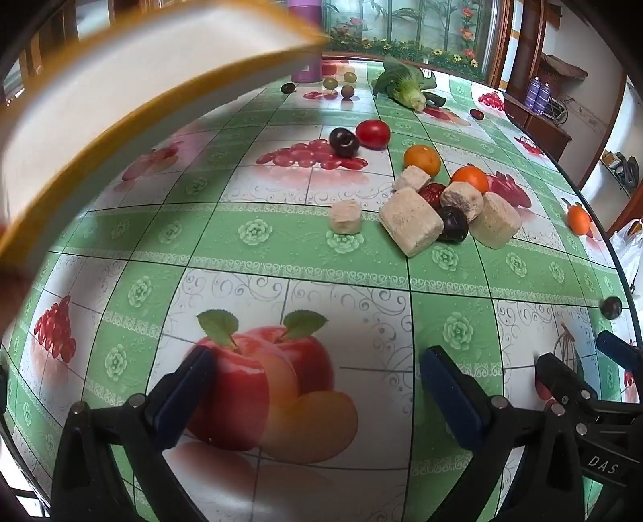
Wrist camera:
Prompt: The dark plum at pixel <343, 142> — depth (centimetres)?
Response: 18.2 cm

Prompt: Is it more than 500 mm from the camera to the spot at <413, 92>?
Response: no

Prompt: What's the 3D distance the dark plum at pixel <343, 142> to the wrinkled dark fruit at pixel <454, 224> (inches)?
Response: 4.4 in

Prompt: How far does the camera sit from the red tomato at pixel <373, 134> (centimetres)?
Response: 19.3 cm

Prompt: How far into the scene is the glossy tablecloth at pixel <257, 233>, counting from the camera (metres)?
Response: 0.153 m

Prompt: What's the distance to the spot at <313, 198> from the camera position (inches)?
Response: 6.7 in

